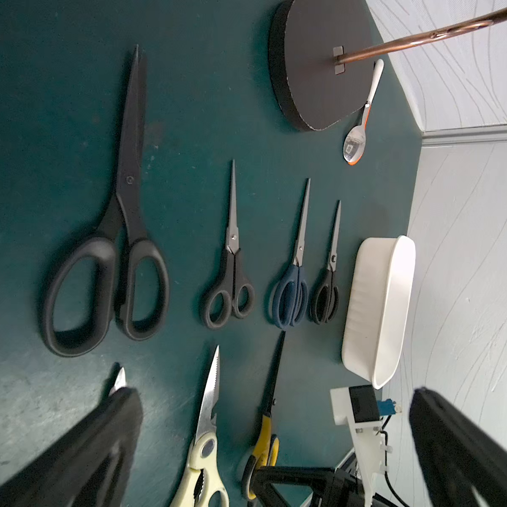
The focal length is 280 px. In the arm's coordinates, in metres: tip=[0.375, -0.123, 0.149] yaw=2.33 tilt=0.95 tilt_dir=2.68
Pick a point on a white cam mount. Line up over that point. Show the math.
White cam mount: at (355, 410)
Where the gripper would land: (108, 309)
Error right in the image ≈ 0.188 m
Error up in the image ≈ -0.147 m
Image right, in the arm's axes = (cos(yaw), sin(yaw)) = (cos(2.33), sin(2.33)) = (-0.688, 0.725)
Image up, in the arm's axes = (-sin(yaw), cos(yaw)) = (-0.725, -0.688)
Move = error right × image right + error up × image up = 0.188 × (-0.688, 0.725) + (-0.147) × (-0.725, -0.688) = (-0.023, 0.237) m
New position = tip + move = (0.375, -0.123) + (-0.023, 0.237) = (0.352, 0.114) m
Length of the move = √((-0.023)² + 0.237²) = 0.238 m
Lined up before the move (within 0.02 m)? 0.238 ≥ 0.02, so no
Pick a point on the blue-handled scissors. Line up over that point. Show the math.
Blue-handled scissors: at (290, 296)
Where the gripper would land: (108, 309)
Error right in the image ≈ 0.192 m
Error up in the image ≈ -0.050 m (as if seen from straight overhead; perspective puts the point's pixel above the landing spot)
Image right, in the arm's axes = (cos(yaw), sin(yaw)) = (cos(2.33), sin(2.33)) = (-0.688, 0.725)
Image up, in the arm's axes = (-sin(yaw), cos(yaw)) = (-0.725, -0.688)
Move = error right × image right + error up × image up = 0.192 × (-0.688, 0.725) + (-0.050) × (-0.725, -0.688) = (-0.096, 0.174) m
New position = tip + move = (0.375, -0.123) + (-0.096, 0.174) = (0.279, 0.051) m
Length of the move = √((-0.096)² + 0.174²) = 0.199 m
Lined up before the move (within 0.02 m)? 0.199 ≥ 0.02, so no
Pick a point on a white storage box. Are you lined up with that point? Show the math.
White storage box: at (386, 256)
Where the gripper would land: (108, 309)
Error right in the image ≈ 0.389 m
Error up in the image ≈ -0.034 m (as if seen from straight overhead; perspective puts the point's pixel above the landing spot)
Image right, in the arm's axes = (cos(yaw), sin(yaw)) = (cos(2.33), sin(2.33)) = (-0.688, 0.725)
Image up, in the arm's axes = (-sin(yaw), cos(yaw)) = (-0.725, -0.688)
Move = error right × image right + error up × image up = 0.389 × (-0.688, 0.725) + (-0.034) × (-0.725, -0.688) = (-0.243, 0.305) m
New position = tip + move = (0.375, -0.123) + (-0.243, 0.305) = (0.132, 0.182) m
Length of the move = √((-0.243)² + 0.305²) = 0.390 m
Lined up (within 0.02 m)? 0.390 ≥ 0.02, so no
